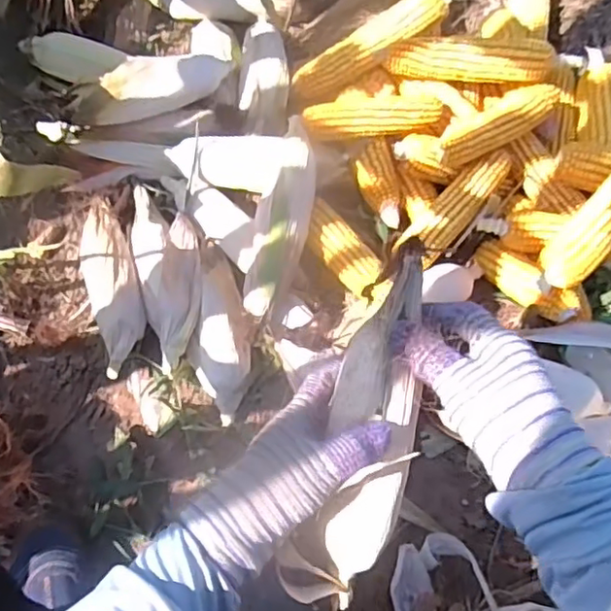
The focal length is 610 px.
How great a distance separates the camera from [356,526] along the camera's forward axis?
0.671 meters

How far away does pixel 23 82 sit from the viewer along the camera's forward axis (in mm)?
831

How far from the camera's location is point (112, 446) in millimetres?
690

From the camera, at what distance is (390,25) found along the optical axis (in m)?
0.809

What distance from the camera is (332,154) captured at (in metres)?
0.802

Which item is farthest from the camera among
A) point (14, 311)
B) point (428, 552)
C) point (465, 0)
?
point (465, 0)

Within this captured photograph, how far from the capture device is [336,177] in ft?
2.641

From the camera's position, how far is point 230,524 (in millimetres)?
340

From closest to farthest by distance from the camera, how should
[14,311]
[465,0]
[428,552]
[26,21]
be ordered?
[428,552]
[14,311]
[26,21]
[465,0]

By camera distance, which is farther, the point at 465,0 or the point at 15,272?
the point at 465,0

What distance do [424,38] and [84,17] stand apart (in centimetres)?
46.1

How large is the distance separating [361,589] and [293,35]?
2.419ft

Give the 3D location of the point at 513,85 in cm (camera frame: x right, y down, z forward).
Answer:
(24.4, -26.2, 79.6)

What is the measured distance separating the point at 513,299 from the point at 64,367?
21.51 inches

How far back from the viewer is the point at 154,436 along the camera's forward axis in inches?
27.89

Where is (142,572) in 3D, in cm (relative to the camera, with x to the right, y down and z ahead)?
(-9.1, 14.9, 32.4)

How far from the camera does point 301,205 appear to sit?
73.3cm

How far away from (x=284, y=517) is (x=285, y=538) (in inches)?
1.93

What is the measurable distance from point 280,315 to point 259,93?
1.009 ft

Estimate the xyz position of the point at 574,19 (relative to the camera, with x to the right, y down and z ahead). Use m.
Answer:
(0.360, -0.387, 0.920)

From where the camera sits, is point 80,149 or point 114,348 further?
point 80,149

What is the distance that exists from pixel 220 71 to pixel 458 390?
628 millimetres

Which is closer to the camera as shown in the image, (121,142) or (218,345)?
(218,345)
